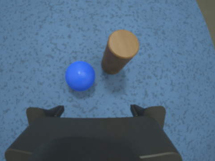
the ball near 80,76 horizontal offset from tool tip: 0.020 meters to the left.
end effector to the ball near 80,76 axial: 0.019 meters.
